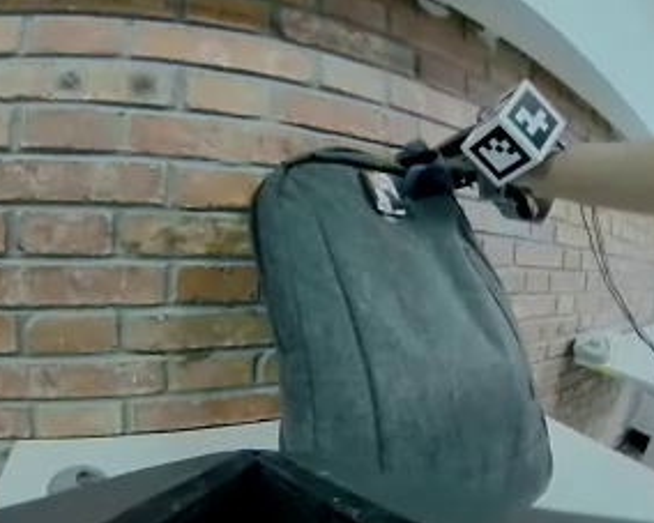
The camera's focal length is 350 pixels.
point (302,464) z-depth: 9.5cm
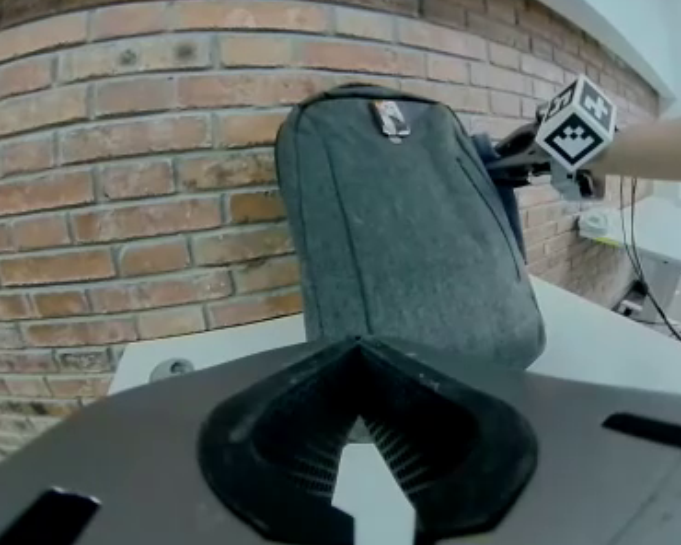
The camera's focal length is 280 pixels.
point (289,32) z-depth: 31.0cm
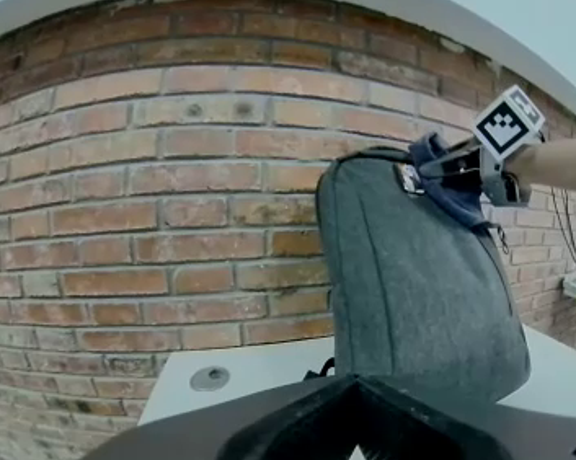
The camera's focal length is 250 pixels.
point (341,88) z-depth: 43.5cm
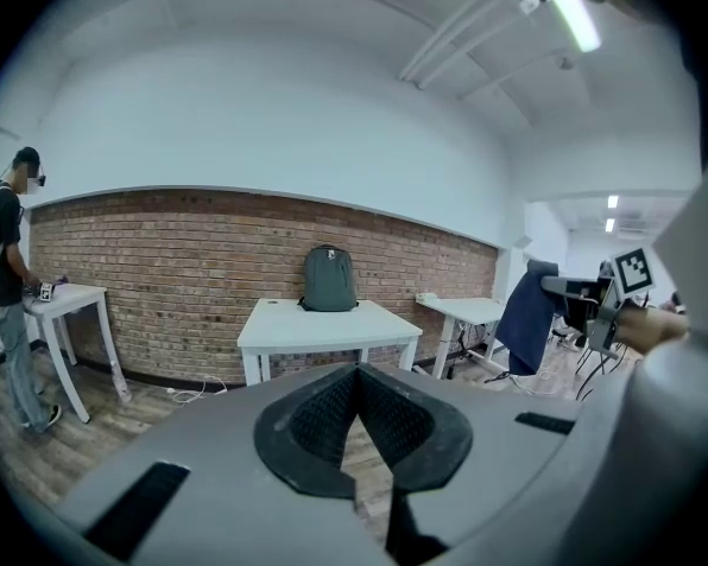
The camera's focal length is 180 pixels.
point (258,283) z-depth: 108.1cm
